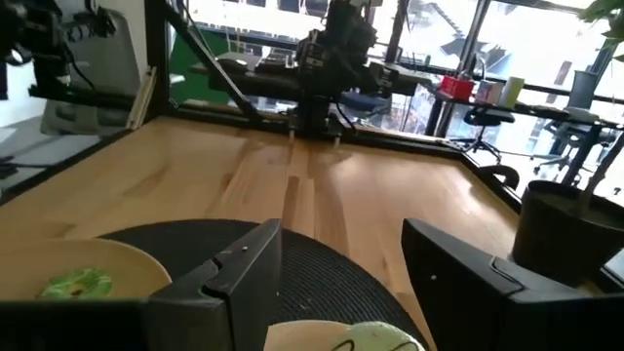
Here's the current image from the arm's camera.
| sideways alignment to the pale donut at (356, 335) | right by 1.6cm |
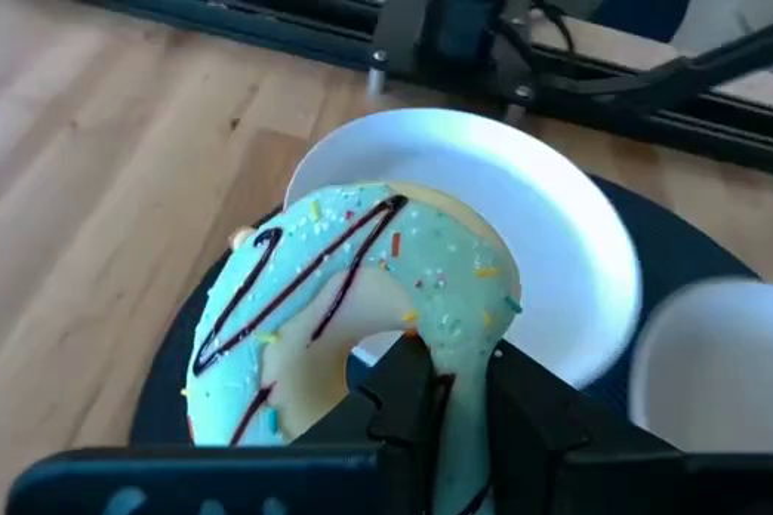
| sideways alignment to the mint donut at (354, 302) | left by 2.3cm |
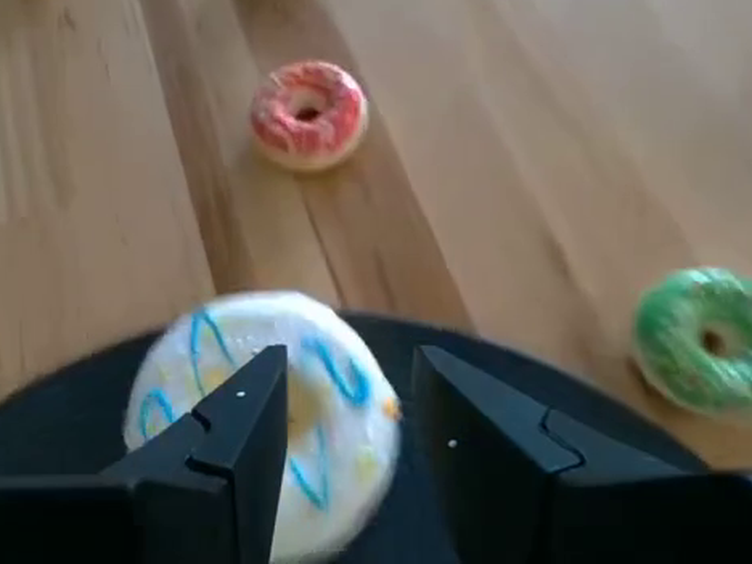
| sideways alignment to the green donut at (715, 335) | right by 11.6cm |
